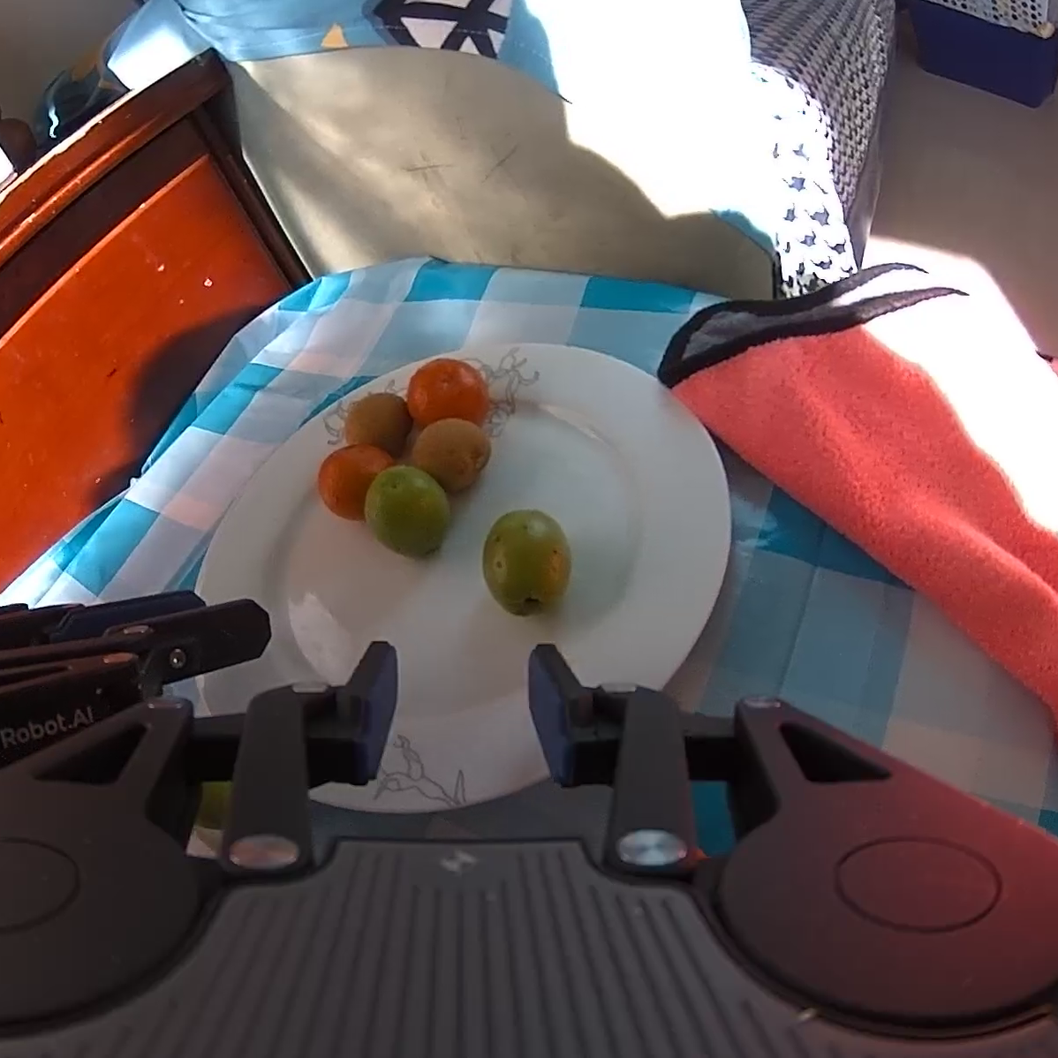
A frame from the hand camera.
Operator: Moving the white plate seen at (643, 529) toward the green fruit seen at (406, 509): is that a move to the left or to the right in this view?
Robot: left
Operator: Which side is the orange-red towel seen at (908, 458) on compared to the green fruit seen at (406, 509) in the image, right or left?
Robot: right
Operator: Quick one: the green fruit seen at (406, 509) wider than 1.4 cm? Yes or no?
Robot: yes
